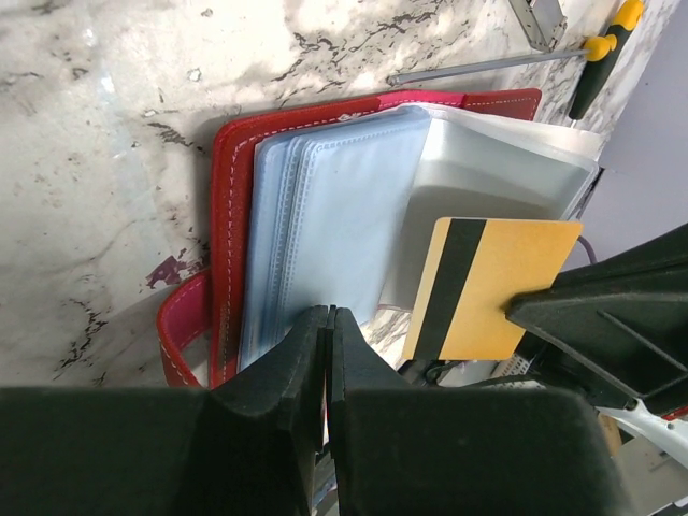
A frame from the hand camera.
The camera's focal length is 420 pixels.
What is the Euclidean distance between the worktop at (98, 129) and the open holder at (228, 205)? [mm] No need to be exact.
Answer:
31 millimeters.
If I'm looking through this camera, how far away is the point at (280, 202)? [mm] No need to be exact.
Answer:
106 millimeters.
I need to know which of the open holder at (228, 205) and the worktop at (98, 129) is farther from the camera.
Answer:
The open holder.
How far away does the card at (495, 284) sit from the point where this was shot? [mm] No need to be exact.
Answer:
169 millimeters.
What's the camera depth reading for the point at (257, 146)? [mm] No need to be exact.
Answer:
96 millimeters.
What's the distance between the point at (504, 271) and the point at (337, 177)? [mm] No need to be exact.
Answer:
87 millimeters.
